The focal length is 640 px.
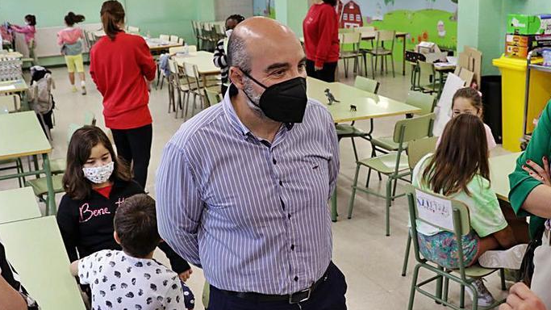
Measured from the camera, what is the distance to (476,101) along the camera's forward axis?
3.88 meters

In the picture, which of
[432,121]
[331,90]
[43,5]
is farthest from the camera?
[43,5]

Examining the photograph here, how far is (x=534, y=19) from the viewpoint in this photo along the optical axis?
259 inches

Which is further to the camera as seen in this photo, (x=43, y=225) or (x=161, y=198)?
(x=43, y=225)

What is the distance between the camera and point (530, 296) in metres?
1.17

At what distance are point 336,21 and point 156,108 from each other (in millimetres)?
3695

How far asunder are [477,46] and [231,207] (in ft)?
19.8

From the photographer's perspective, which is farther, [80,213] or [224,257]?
[80,213]

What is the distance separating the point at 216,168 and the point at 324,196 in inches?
14.8

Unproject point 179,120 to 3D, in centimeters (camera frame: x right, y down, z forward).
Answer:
(-138, -49, 914)

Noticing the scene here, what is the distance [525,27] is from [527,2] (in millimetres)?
450

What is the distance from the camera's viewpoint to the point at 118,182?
3214 millimetres

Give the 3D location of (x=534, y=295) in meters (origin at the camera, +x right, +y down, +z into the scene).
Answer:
(0.48, 0.26, 1.17)

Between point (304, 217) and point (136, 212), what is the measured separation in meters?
0.69

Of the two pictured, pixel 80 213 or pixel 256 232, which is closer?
pixel 256 232

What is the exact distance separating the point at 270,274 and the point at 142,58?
3.39 m

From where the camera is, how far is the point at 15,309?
149 cm

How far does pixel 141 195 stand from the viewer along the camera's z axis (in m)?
2.52

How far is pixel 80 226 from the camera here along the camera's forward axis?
310 cm

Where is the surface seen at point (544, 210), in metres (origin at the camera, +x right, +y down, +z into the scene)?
(0.85, 0.17, 2.01)

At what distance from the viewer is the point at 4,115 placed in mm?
5763

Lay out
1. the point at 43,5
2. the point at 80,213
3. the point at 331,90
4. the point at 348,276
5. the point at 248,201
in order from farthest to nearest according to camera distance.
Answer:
1. the point at 43,5
2. the point at 331,90
3. the point at 348,276
4. the point at 80,213
5. the point at 248,201

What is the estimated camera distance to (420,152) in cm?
423
